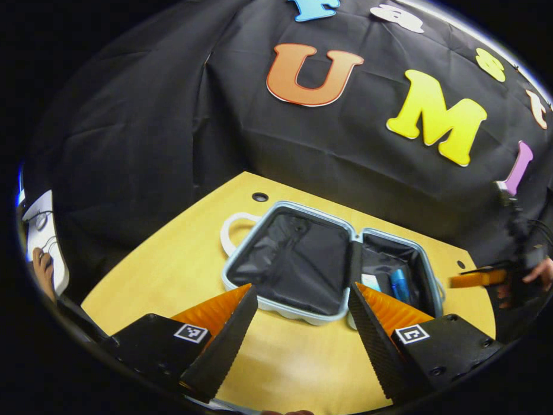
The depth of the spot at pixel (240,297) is 0.122 m.
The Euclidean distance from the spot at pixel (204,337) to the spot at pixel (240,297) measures 0.058 m.
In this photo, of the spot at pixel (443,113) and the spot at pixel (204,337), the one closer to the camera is the spot at pixel (204,337).
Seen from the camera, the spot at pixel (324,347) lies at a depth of 0.225 m.
